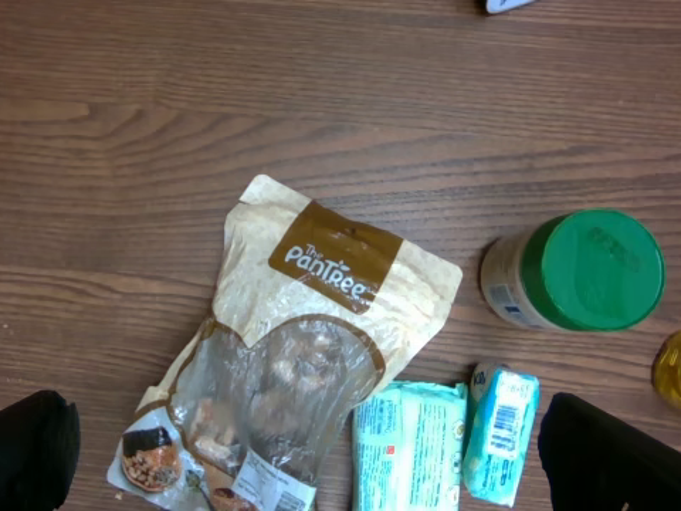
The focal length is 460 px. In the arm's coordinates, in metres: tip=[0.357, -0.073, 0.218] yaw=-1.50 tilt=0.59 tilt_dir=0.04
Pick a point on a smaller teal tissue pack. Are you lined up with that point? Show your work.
Smaller teal tissue pack: pixel (502, 435)
Spot straight below the gripper: (285, 354)
Error right in the picture ~ 0.127 m
Error up in the picture ~ -0.044 m
Picture right, in the arm's axes = (cos(yaw), sin(yaw)) = (cos(-1.50), sin(-1.50)) = (0.071, -0.997)
Picture up, in the arm's axes = (-sin(yaw), cos(yaw)) = (0.997, 0.071)
Move = error right * picture right + error up * picture up = 0.127 * (0.071, -0.997) + (-0.044) * (0.997, 0.071) = (-0.035, -0.130) m
Target = tip + move = (0.357, -0.073) + (-0.035, -0.130) = (0.322, -0.203) m
Distance to move = sqrt((-0.035)**2 + (-0.130)**2) = 0.135 m
Lined up (within 0.02 m)? 0.135 >= 0.02, so no
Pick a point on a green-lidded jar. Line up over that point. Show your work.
Green-lidded jar: pixel (576, 273)
Spot straight below the gripper: (285, 354)
Error right in the picture ~ 0.154 m
Error up in the picture ~ 0.047 m
Picture right, in the arm's axes = (cos(yaw), sin(yaw)) = (cos(-1.50), sin(-1.50)) = (0.071, -0.997)
Picture up, in the arm's axes = (-sin(yaw), cos(yaw)) = (0.997, 0.071)
Move = error right * picture right + error up * picture up = 0.154 * (0.071, -0.997) + 0.047 * (0.997, 0.071) = (0.058, -0.150) m
Target = tip + move = (0.357, -0.073) + (0.058, -0.150) = (0.415, -0.223) m
Distance to move = sqrt(0.058**2 + (-0.150)**2) = 0.161 m
Lined up before the move (within 0.02 m)? 0.161 >= 0.02, so no
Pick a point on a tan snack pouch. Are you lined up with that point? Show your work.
Tan snack pouch: pixel (307, 341)
Spot straight below the gripper: (285, 354)
Error right in the picture ~ 0.014 m
Error up in the picture ~ 0.008 m
Picture right, in the arm's axes = (cos(yaw), sin(yaw)) = (cos(-1.50), sin(-1.50)) = (0.071, -0.997)
Picture up, in the arm's axes = (-sin(yaw), cos(yaw)) = (0.997, 0.071)
Move = error right * picture right + error up * picture up = 0.014 * (0.071, -0.997) + 0.008 * (0.997, 0.071) = (0.009, -0.013) m
Target = tip + move = (0.357, -0.073) + (0.009, -0.013) = (0.366, -0.086) m
Distance to move = sqrt(0.009**2 + (-0.013)**2) = 0.016 m
Lined up (within 0.02 m)? 0.016 < 0.02, so yes
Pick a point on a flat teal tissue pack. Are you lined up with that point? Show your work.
Flat teal tissue pack: pixel (409, 447)
Spot straight below the gripper: (285, 354)
Error right in the picture ~ 0.078 m
Error up in the picture ~ -0.057 m
Picture right, in the arm's axes = (cos(yaw), sin(yaw)) = (cos(-1.50), sin(-1.50)) = (0.071, -0.997)
Picture up, in the arm's axes = (-sin(yaw), cos(yaw)) = (0.997, 0.071)
Move = error right * picture right + error up * picture up = 0.078 * (0.071, -0.997) + (-0.057) * (0.997, 0.071) = (-0.051, -0.082) m
Target = tip + move = (0.357, -0.073) + (-0.051, -0.082) = (0.306, -0.155) m
Distance to move = sqrt((-0.051)**2 + (-0.082)**2) = 0.097 m
Lined up (within 0.02 m)? 0.097 >= 0.02, so no
